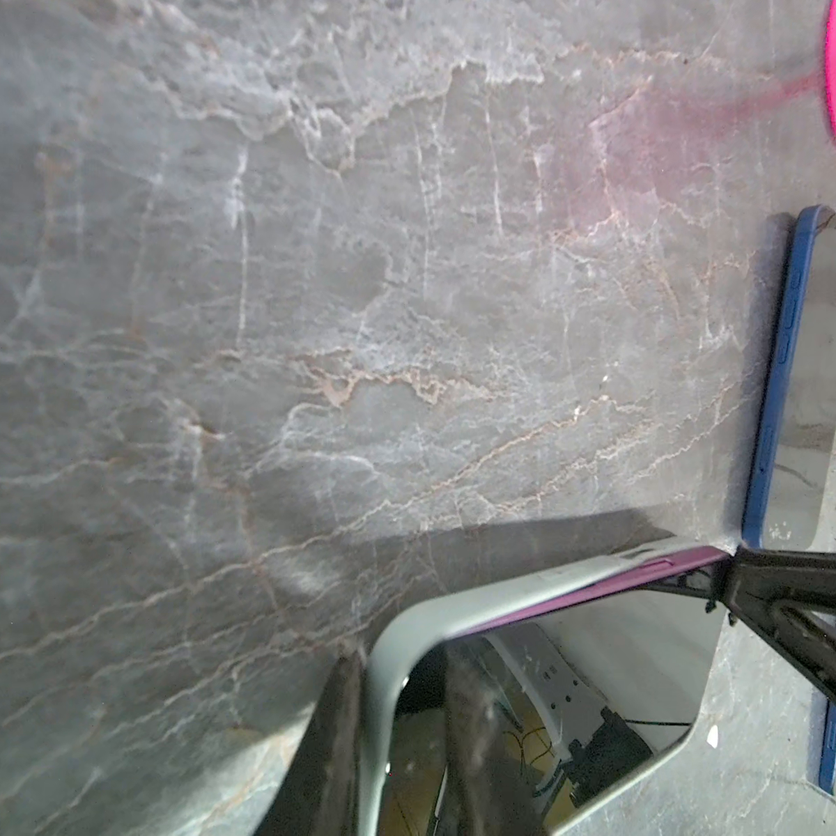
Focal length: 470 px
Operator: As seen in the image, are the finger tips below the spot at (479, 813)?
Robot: No.
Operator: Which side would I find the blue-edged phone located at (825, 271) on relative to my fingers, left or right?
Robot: Relative to my fingers, the blue-edged phone located at (825, 271) is on my right.
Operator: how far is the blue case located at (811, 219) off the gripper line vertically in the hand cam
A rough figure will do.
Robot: To bring the jaws onto the blue case located at (811, 219) vertically in the wrist view, the gripper should travel 68 mm up.
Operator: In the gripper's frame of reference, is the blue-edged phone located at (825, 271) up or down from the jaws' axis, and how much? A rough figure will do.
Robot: The gripper's vertical error to the blue-edged phone located at (825, 271), expressed in its own frame, is 47 mm up.
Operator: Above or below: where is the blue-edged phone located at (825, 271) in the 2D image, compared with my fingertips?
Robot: The blue-edged phone located at (825, 271) appears above the fingertips in the 2D image.
